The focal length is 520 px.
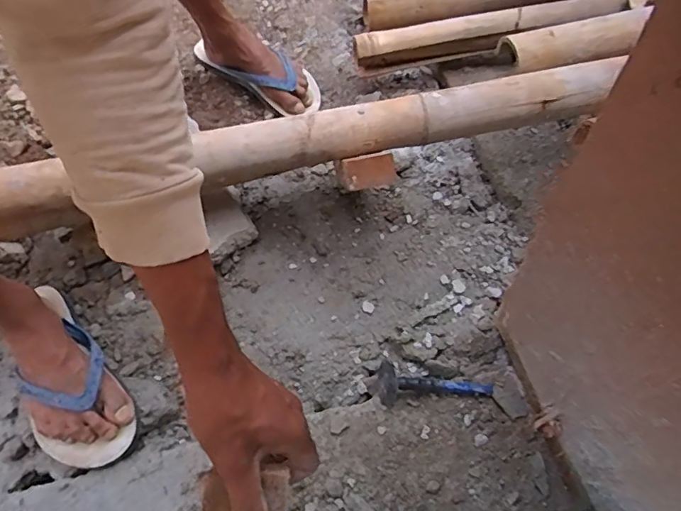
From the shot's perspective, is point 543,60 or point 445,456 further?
point 543,60

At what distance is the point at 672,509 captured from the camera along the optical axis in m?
0.424

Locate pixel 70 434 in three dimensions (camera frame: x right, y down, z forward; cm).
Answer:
(-31.5, 20.9, 60.5)

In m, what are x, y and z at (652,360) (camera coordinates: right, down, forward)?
(0.236, 0.080, 0.392)

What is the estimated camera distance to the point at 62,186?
24.71 inches

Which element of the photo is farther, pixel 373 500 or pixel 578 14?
pixel 578 14

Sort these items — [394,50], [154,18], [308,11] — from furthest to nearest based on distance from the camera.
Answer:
1. [308,11]
2. [394,50]
3. [154,18]

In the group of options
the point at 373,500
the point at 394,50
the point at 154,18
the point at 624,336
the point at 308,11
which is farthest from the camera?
the point at 308,11

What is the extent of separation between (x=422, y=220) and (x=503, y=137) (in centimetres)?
22.7

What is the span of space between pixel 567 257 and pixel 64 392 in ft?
1.880

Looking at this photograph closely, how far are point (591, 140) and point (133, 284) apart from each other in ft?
1.995

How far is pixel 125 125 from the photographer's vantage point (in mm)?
288

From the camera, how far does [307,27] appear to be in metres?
1.048

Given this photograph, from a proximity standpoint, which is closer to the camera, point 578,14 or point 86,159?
point 86,159

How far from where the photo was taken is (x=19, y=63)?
271mm

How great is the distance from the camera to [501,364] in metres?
0.691

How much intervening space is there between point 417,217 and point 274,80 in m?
0.373

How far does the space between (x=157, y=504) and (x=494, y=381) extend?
432mm

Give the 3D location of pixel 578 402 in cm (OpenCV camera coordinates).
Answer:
(24.4, 15.0, 53.0)

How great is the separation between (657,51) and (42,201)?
64.5cm

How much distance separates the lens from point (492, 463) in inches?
24.12

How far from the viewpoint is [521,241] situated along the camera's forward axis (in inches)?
31.65

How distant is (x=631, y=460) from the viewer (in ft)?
1.517
